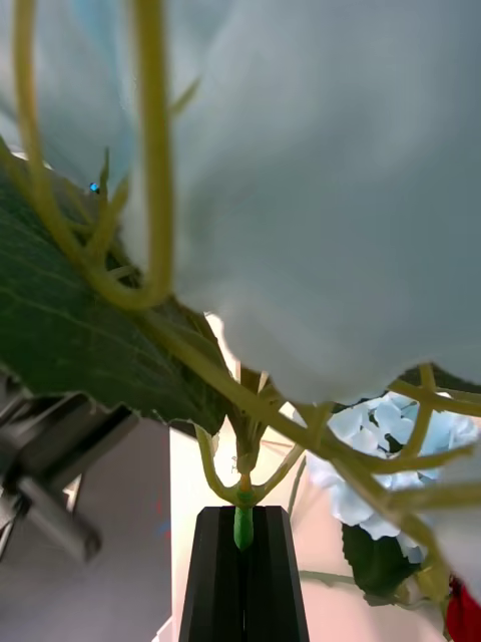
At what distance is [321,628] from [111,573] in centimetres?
198.3

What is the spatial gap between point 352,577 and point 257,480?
6.67 inches

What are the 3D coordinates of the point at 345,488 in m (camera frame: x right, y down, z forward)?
(0.081, 0.122, 0.289)

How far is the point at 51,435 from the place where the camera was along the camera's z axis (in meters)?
0.243

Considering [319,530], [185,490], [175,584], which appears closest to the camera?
[319,530]

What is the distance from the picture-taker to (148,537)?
6.188 feet

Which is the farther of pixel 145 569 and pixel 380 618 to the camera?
pixel 145 569

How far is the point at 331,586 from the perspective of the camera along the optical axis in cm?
34.9

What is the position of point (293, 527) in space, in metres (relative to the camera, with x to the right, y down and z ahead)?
(0.061, 0.216, 0.414)

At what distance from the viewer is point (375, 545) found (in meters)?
0.276

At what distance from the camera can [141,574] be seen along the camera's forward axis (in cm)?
175.7

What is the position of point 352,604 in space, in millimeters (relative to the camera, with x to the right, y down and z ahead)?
(98, 237, 328)

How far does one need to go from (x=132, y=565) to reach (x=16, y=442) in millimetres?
1965

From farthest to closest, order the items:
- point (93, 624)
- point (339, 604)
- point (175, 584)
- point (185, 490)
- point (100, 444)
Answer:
point (93, 624) > point (185, 490) > point (175, 584) > point (339, 604) > point (100, 444)

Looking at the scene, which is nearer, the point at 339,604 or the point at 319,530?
the point at 339,604

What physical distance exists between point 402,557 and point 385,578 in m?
0.024

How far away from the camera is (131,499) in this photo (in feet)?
7.256

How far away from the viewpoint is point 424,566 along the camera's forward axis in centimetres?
27.9

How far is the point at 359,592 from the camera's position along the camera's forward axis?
0.330 meters

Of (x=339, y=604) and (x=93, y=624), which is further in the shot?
(x=93, y=624)

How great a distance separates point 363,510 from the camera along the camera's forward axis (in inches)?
11.03

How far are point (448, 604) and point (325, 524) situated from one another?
0.162 m

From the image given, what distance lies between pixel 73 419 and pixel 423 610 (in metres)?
0.290
